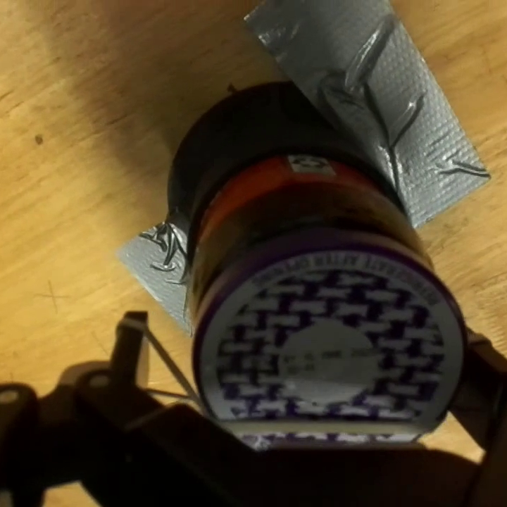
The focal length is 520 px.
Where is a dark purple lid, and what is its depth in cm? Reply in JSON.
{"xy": [328, 359], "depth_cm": 13.3}
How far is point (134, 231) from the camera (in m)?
0.26
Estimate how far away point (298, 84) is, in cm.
22.4
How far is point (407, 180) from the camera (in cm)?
23.8
